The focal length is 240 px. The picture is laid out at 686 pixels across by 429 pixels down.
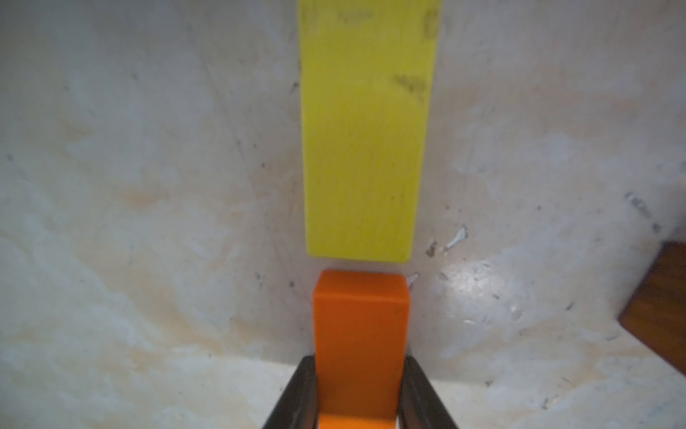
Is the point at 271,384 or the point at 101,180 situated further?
the point at 271,384

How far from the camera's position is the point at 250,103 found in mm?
64

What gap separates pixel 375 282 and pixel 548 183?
2.12 inches

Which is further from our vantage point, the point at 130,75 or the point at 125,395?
the point at 125,395

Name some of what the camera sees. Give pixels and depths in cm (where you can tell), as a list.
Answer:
- orange bar [361, 322]: 7.1 cm
- yellow bar [363, 129]

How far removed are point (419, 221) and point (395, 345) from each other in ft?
0.12

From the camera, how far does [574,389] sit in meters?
0.09

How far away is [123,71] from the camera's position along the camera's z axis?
0.210 feet

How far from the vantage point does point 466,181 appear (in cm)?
6.6

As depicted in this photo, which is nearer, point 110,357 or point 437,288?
point 437,288

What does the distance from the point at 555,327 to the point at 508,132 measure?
0.06 metres

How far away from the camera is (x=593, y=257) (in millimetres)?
70

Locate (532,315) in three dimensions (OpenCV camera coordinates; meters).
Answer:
(0.059, 0.027, 0.079)

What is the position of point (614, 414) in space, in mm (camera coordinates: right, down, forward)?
(100, 67, 91)

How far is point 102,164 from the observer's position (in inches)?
2.89

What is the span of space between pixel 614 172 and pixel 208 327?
0.447 ft

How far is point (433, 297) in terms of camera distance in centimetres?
8.0

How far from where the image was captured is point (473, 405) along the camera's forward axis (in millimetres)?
94
